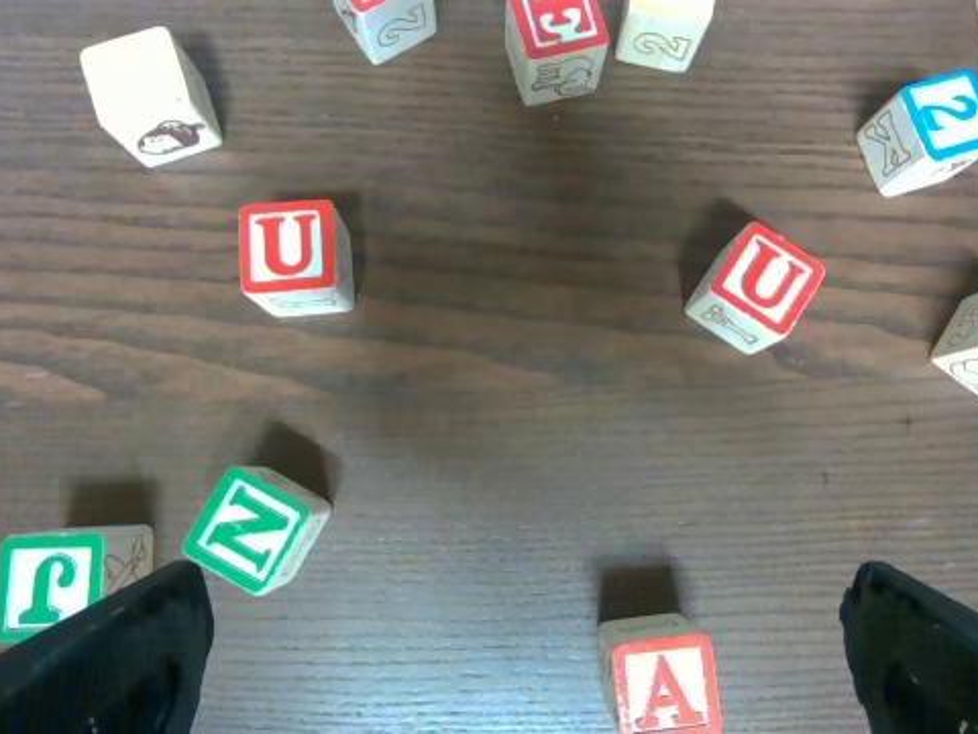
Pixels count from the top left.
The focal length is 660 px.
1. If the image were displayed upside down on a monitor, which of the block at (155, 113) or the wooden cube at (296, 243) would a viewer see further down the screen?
The block.
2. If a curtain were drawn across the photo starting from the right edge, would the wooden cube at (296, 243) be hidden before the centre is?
No.
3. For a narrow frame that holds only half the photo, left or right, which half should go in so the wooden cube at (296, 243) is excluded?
Right.
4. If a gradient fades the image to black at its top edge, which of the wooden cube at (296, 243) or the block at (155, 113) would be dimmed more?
The block.
